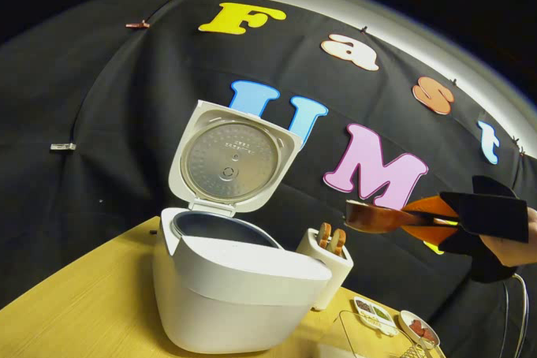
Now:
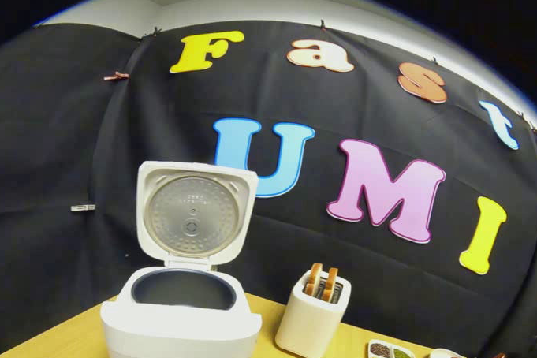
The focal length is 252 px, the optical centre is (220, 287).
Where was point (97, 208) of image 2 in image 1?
[77, 149]
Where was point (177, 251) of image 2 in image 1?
[205, 194]
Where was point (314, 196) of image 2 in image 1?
[313, 165]
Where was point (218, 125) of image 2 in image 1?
[236, 85]
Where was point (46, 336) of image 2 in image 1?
[42, 290]
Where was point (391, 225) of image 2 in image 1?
[375, 200]
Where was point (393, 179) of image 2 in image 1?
[384, 164]
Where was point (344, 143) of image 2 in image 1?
[351, 126]
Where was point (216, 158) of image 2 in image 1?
hidden
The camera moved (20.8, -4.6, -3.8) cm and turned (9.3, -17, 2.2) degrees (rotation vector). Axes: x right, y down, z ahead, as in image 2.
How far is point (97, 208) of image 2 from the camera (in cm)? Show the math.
Match in image 1: (77, 149)
Lens distortion: too large to triangulate
Depth by eye ≈ 89.4 cm
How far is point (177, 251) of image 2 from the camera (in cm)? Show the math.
Match in image 1: (205, 194)
Lens distortion: too large to triangulate
Depth by eye ≈ 54.6 cm
